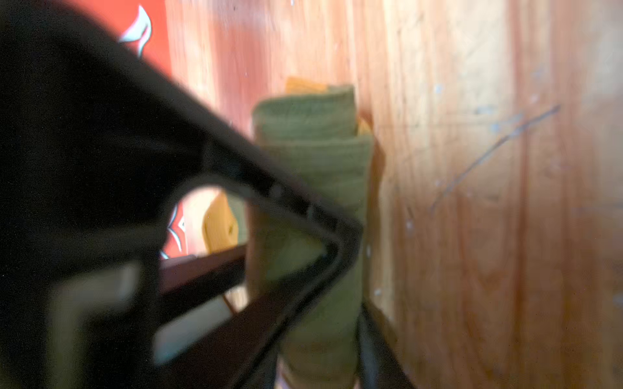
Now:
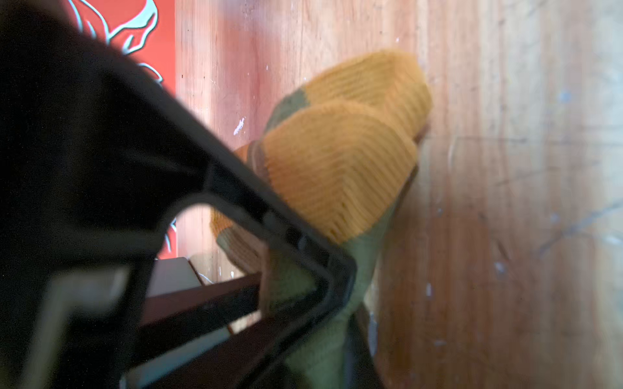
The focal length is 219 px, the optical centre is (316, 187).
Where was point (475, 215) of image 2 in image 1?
[392, 187]
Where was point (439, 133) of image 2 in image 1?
[367, 124]
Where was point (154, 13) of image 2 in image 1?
[147, 23]
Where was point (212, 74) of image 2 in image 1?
[203, 80]
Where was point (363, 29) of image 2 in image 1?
[312, 37]
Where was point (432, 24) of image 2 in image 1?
[357, 33]
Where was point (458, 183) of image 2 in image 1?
[381, 163]
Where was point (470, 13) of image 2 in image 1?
[380, 24]
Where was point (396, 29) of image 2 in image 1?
[334, 38]
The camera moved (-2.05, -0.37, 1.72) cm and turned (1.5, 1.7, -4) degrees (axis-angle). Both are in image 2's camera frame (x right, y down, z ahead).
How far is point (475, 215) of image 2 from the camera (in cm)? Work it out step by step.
Same point in image 1: (392, 187)
Lens distortion: small
With the camera's turn undone = (392, 187) rotated by (-1.5, -1.7, 4) degrees = (384, 198)
Disparity in x = 384 − 475 = -91 px
Pixels from centre = 384 − 316 = 68 px
Depth = (focal length × move right − pixels from centre × move ahead) ÷ disparity = (219 × (-2.05) − 68 × 1.72) ÷ (-91) = (-448.95 − 116.96) ÷ (-91) = -565.91 ÷ (-91) = 6.2 cm
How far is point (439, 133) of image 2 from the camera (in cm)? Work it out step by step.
Same point in image 1: (367, 124)
Lens distortion: small
With the camera's turn undone = (367, 124) rotated by (-1.5, -1.7, 4) degrees = (364, 134)
Disparity in x = 364 − 439 = -75 px
Pixels from centre = 364 − 316 = 48 px
Depth = (focal length × move right − pixels from centre × move ahead) ÷ disparity = (219 × (-2.05) − 48 × 1.72) ÷ (-75) = (-448.95 − 82.56) ÷ (-75) = -531.51 ÷ (-75) = 7.1 cm
